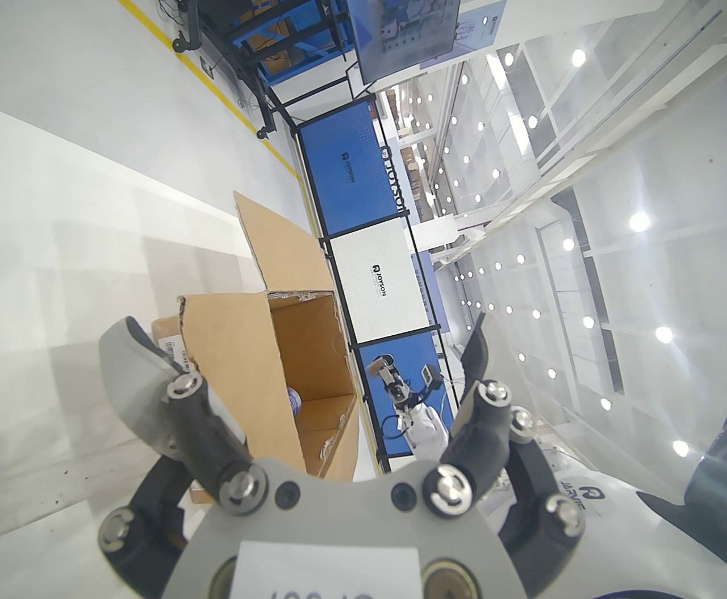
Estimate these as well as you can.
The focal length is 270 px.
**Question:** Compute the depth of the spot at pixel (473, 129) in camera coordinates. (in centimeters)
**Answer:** 531.6 centimeters

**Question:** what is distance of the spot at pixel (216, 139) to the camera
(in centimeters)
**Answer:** 174.1 centimeters

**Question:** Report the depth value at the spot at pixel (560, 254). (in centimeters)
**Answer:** 458.4 centimeters

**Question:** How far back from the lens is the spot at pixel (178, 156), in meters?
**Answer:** 1.353 meters

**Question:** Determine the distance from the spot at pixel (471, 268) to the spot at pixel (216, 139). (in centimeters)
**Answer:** 617.3 centimeters

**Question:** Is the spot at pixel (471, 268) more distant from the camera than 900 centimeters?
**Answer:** nope

